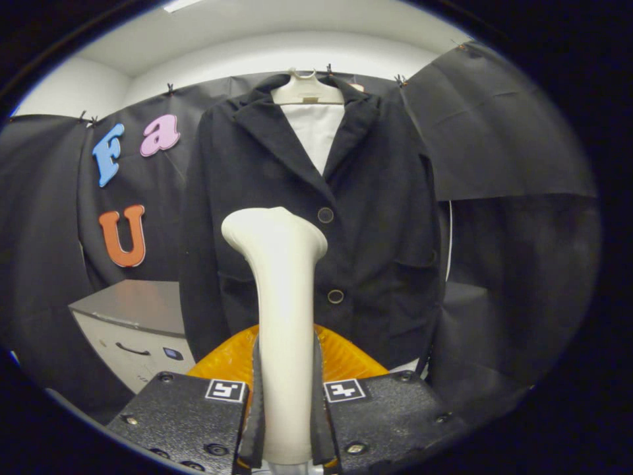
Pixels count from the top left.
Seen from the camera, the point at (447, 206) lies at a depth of 819 millimetres.
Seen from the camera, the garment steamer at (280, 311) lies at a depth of 111 millimetres.
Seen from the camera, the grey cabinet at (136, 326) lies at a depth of 267 millimetres.
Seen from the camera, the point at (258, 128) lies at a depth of 294 millimetres.
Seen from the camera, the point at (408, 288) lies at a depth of 308 millimetres.
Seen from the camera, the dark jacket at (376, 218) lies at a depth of 318 millimetres.
